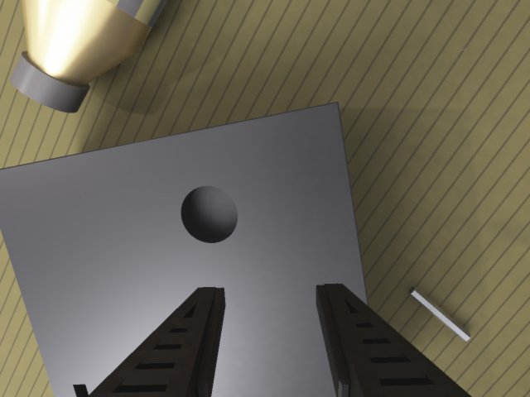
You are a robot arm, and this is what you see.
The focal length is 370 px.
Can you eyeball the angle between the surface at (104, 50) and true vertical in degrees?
22°

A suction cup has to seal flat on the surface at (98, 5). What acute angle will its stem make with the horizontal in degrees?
48°

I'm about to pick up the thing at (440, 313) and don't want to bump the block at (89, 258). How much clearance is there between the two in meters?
0.023 m

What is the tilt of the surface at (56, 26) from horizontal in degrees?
31°

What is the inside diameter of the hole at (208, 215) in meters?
0.022 m

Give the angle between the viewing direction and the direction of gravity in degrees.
15°

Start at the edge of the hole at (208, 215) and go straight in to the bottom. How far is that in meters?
0.009 m

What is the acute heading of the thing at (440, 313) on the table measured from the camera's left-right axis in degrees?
40°

